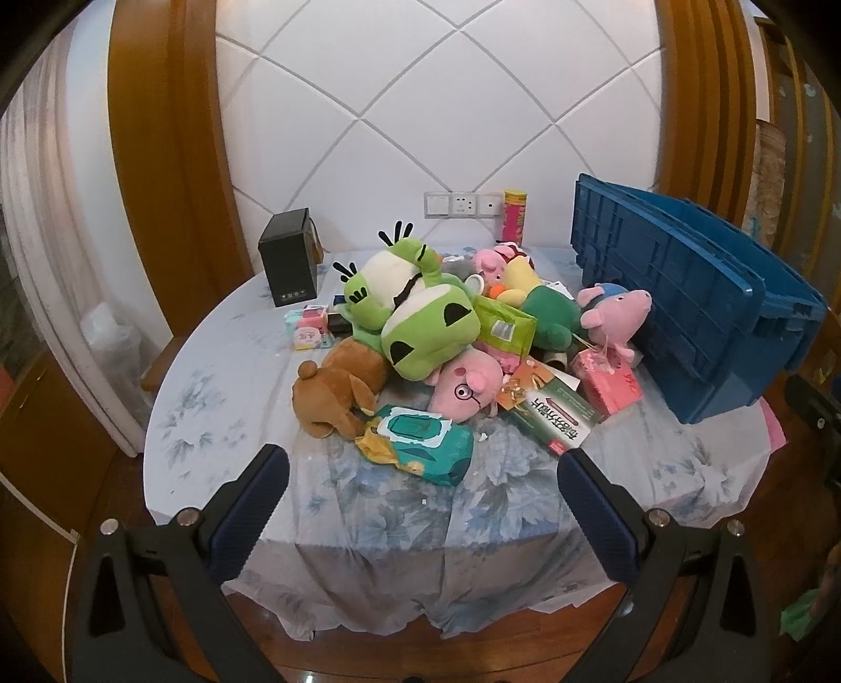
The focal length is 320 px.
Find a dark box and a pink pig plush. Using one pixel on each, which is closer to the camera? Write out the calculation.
Dark box: pixel (290, 250), depth: about 68.7 cm
Pink pig plush: pixel (468, 382), depth: about 42.9 cm
Depths: 42.9 < 68.7
Answer: pink pig plush
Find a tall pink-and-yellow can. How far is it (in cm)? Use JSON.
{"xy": [515, 200], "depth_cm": 82.8}
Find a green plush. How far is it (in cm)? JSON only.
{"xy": [559, 314], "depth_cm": 48.4}
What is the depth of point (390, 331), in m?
0.415
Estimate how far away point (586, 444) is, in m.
0.431
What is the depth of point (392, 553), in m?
0.338
